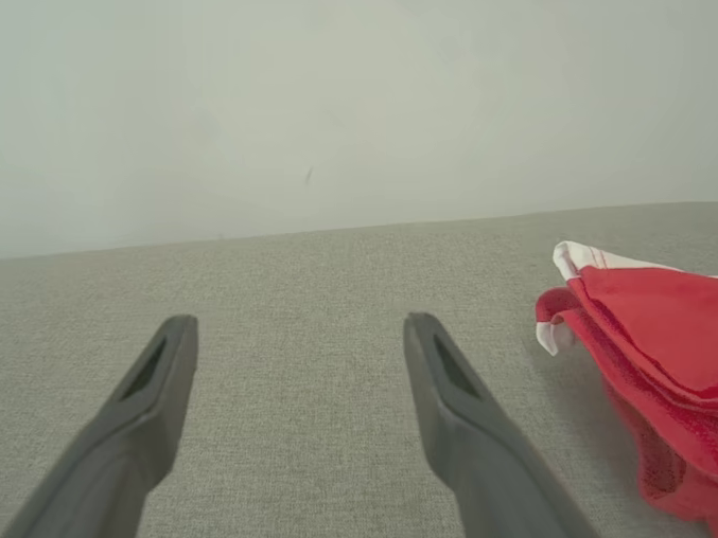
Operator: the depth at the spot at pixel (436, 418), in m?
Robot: 0.086m.
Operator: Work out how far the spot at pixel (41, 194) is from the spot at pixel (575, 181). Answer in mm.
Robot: 616mm.
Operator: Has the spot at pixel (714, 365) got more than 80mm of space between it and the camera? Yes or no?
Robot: Yes.
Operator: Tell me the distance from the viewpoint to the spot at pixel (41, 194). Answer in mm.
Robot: 592mm.
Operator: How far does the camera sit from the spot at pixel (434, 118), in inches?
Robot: 21.8in.
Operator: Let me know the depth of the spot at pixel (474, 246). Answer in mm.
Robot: 397mm.
